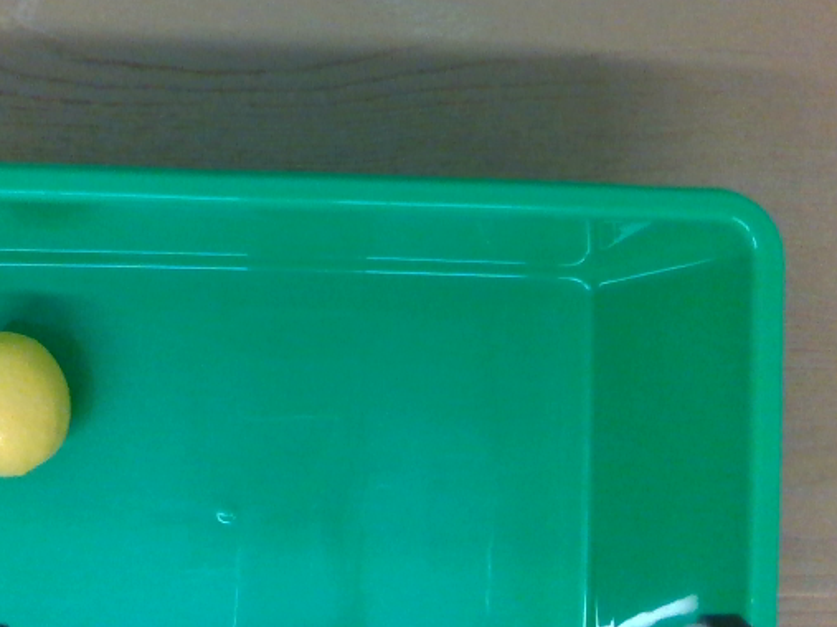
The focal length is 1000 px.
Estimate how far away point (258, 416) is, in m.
0.471
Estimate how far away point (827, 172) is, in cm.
49.0
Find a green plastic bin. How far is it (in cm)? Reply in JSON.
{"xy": [674, 365], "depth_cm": 40.6}
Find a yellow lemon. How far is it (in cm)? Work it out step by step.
Position in the image: (0, 401)
Opposite edges: (1, 332), (1, 477)
Apparent size = 477 − 332 = 145 px
Physical size ≈ 6.1 cm
Depth = focal length × physical size ÷ apparent size = 1000 × 6.1 ÷ 145 = 42.1 cm
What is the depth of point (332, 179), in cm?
34.4
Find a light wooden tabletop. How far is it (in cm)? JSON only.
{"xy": [354, 4], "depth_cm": 47.4}
